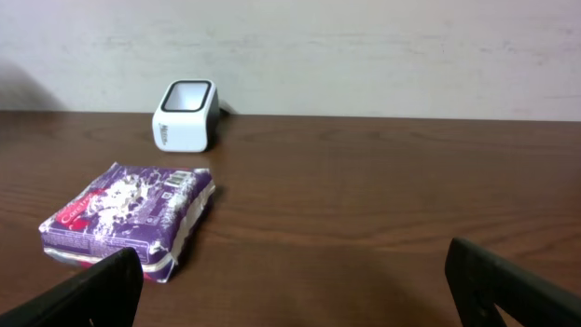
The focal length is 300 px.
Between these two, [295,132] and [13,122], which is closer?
[295,132]

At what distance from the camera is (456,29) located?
498 mm

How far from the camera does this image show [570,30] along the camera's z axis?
484mm

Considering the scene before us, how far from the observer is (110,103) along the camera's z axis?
634 millimetres

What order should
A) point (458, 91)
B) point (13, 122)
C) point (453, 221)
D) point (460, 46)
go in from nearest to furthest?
point (453, 221)
point (460, 46)
point (458, 91)
point (13, 122)

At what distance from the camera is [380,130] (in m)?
0.544

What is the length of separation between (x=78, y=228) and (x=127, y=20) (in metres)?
0.435

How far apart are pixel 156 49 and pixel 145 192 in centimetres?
37.6

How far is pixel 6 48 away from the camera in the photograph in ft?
1.938

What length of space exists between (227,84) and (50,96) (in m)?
0.396

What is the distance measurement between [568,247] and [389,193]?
0.182 meters

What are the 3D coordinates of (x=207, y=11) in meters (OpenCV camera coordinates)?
(-0.145, -0.265, 0.521)

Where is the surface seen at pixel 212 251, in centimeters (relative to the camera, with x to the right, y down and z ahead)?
(-8.1, 9.1, 31.3)

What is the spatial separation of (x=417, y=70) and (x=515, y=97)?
0.618ft

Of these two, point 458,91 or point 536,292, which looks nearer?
point 536,292

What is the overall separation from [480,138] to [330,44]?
0.999 ft

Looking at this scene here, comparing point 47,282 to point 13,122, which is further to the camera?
point 13,122

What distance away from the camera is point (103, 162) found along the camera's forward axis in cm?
46.8

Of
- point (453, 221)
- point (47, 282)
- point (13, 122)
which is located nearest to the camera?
point (47, 282)

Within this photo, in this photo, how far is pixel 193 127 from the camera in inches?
18.15

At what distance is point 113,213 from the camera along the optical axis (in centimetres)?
27.6

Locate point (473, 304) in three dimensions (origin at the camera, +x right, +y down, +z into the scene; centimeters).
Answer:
(5.1, 3.9, 8.4)

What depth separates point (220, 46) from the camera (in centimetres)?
54.9
